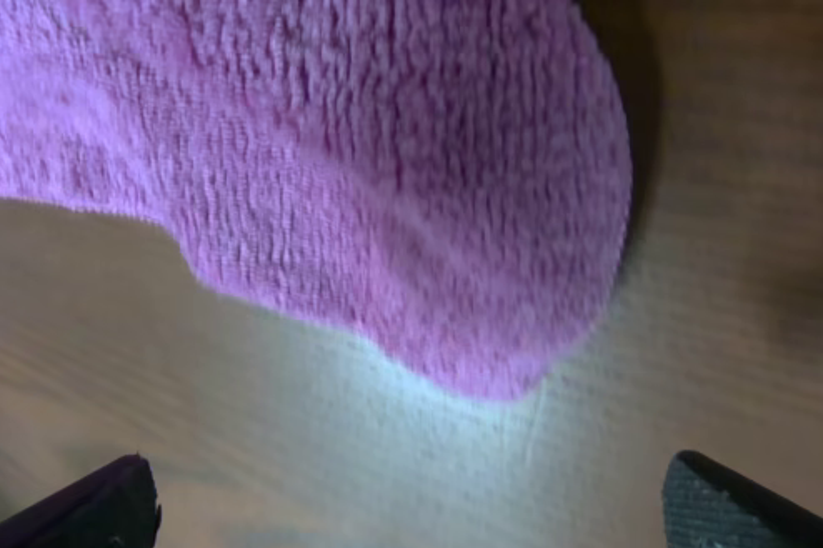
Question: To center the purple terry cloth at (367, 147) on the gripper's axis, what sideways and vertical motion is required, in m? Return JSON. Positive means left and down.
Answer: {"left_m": 0.007, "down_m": -0.053}

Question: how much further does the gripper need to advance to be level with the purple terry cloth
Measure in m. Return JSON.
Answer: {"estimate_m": 0.040}

